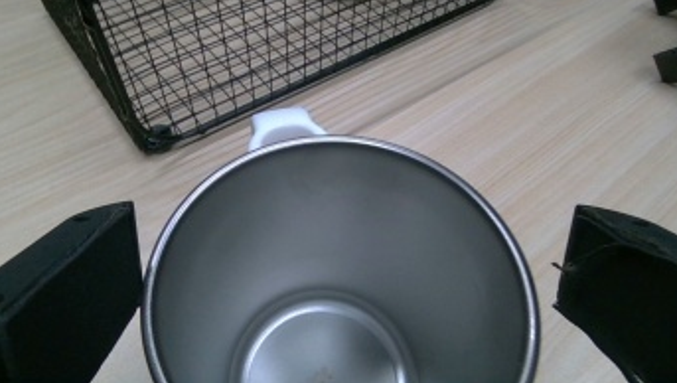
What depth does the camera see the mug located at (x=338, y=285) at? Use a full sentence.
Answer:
The distance from the camera to the mug located at (x=338, y=285) comes out to 12.6 cm.
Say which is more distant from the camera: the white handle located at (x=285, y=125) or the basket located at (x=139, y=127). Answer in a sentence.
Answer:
Depth comparison of the white handle located at (x=285, y=125) and the basket located at (x=139, y=127): the farther is the basket.
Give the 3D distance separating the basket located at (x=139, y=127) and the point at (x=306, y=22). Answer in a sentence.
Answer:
The actual distance between the basket located at (x=139, y=127) and the point at (x=306, y=22) is close to 16.8 cm.
